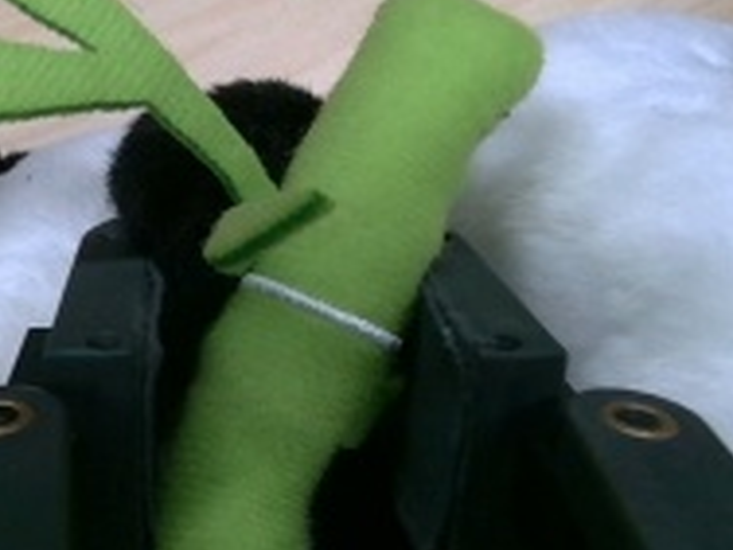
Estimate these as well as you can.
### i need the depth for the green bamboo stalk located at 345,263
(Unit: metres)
approx. 0.084 m

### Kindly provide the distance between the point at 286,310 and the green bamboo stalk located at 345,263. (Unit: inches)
approx. 0.3 in

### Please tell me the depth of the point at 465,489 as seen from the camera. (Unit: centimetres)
approx. 7.9 cm

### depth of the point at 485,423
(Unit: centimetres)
approx. 7.7 cm

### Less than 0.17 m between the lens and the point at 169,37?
no

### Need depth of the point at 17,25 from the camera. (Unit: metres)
approx. 0.228 m

